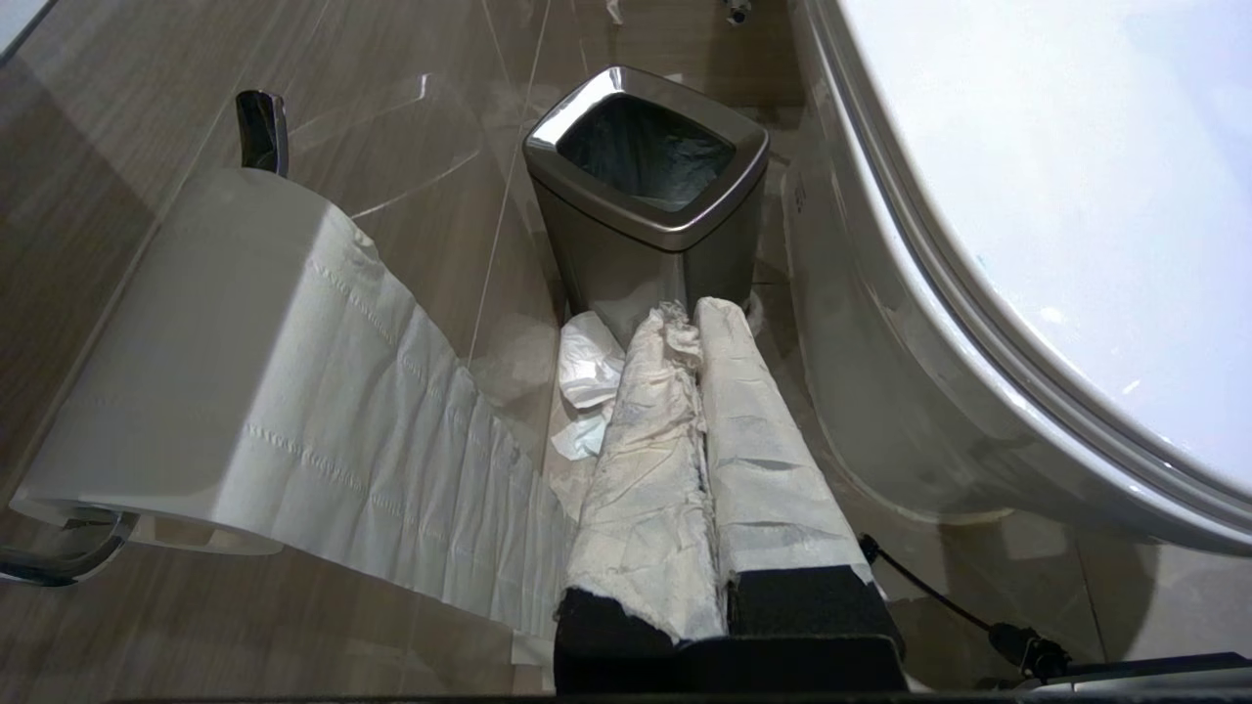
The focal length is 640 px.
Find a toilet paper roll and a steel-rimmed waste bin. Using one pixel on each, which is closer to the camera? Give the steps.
Toilet paper roll: pixel (197, 341), depth ≈ 16.8 cm
Steel-rimmed waste bin: pixel (645, 177), depth ≈ 75.1 cm
Comparison: 16.8 < 75.1
Closer: toilet paper roll
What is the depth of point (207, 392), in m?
0.164
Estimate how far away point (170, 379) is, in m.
0.162
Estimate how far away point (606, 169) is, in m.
0.731
